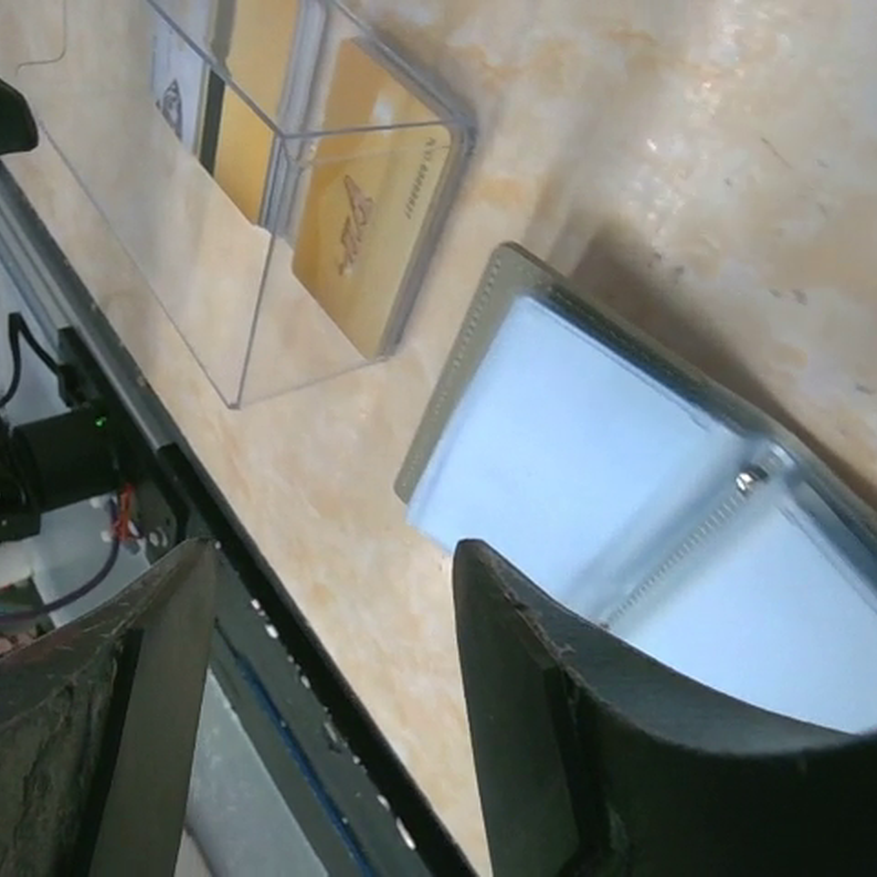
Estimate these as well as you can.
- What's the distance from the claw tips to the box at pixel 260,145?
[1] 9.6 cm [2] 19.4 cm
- [2] 19.4 cm
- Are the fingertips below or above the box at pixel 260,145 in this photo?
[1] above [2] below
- [2] below
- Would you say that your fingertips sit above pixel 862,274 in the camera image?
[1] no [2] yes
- [1] no
